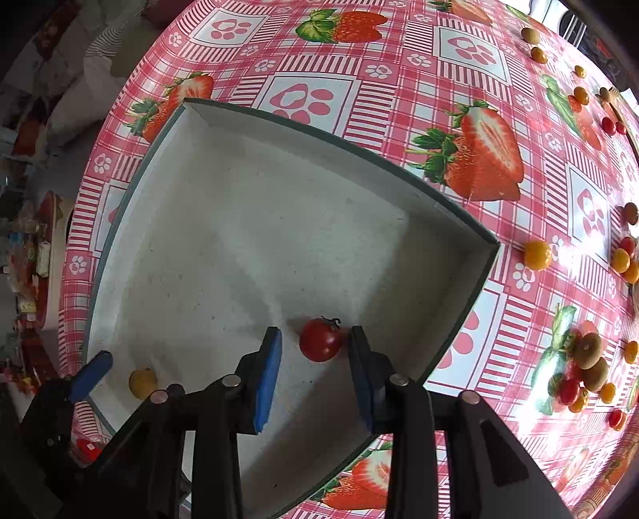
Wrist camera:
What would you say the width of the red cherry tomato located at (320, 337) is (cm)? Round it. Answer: 2
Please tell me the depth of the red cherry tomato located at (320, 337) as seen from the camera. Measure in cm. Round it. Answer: 12
